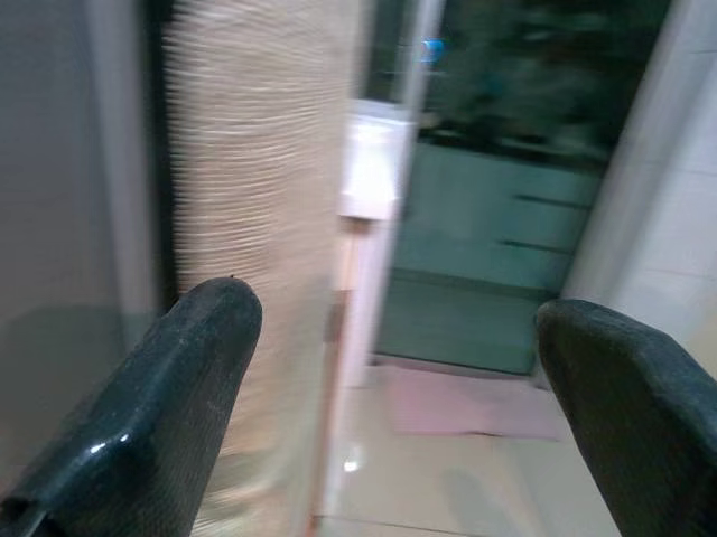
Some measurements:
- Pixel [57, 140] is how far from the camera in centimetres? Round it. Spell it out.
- eleven centimetres
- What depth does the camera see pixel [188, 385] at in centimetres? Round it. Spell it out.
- seven centimetres
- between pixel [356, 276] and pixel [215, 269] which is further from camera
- pixel [356, 276]
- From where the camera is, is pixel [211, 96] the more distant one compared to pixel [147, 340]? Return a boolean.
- true
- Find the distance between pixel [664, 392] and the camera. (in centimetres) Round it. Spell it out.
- six centimetres
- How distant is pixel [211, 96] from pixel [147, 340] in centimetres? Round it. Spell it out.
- seven centimetres
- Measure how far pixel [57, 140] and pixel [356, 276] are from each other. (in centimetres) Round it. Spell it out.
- sixty-three centimetres
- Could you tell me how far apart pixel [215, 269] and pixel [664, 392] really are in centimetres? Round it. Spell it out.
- eleven centimetres
